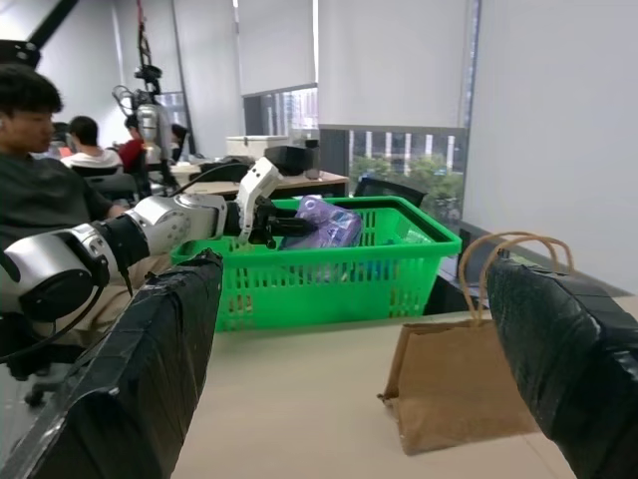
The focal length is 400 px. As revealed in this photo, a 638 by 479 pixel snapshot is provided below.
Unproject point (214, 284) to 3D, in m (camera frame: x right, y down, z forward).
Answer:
(-0.023, 0.011, 0.092)

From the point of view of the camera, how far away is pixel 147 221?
0.438m

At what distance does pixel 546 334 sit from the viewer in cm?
7.4

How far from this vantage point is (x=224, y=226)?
0.533 metres

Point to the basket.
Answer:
(329, 283)

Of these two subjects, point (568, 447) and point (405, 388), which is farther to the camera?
point (405, 388)

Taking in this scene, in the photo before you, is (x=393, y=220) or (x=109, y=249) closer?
(x=109, y=249)

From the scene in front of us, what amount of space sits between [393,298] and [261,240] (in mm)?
203

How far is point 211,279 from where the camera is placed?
9.0cm

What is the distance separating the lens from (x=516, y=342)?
8.6 cm

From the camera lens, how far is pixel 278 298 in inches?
20.31

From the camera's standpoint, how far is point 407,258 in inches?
20.77

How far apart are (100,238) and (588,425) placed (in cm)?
42.2

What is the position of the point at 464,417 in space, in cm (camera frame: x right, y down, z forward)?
(12.4, 14.8, 32.5)

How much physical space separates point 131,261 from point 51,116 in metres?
0.801

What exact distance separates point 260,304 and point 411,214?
12.38 inches

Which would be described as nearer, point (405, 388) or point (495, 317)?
point (495, 317)

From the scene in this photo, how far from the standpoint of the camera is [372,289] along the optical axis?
538 mm
